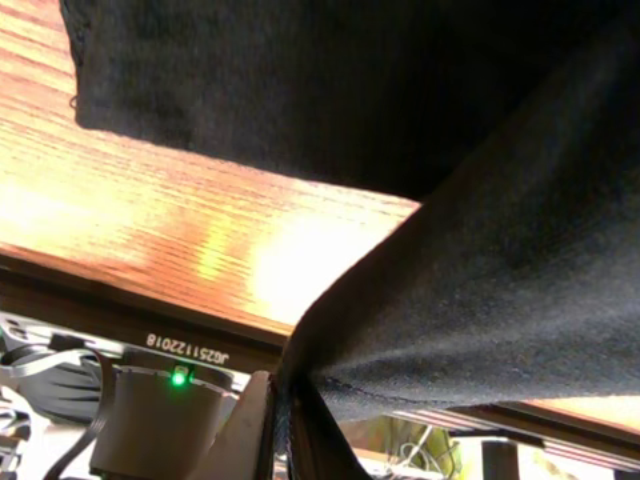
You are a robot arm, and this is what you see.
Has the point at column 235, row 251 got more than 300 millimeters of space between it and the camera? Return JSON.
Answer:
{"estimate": false}
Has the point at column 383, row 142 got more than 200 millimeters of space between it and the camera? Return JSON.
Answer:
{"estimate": false}
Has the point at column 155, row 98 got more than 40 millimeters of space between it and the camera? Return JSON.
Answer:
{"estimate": true}
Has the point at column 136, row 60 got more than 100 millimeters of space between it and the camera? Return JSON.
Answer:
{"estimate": false}
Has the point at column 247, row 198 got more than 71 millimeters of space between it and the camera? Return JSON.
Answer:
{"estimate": true}
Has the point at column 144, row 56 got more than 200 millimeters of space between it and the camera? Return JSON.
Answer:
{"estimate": false}
